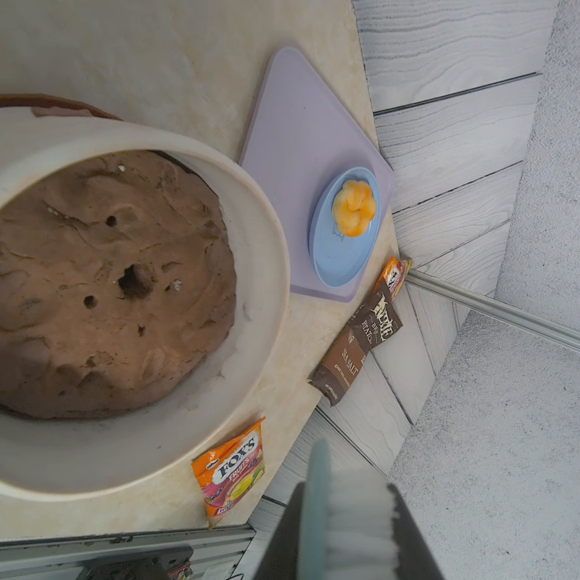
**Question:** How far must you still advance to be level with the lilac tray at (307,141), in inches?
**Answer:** About 17.2 in

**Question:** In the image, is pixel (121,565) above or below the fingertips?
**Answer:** Below

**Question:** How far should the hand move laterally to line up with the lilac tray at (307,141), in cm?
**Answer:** 3.7 cm left

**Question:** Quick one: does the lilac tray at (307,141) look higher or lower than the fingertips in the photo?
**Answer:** Higher

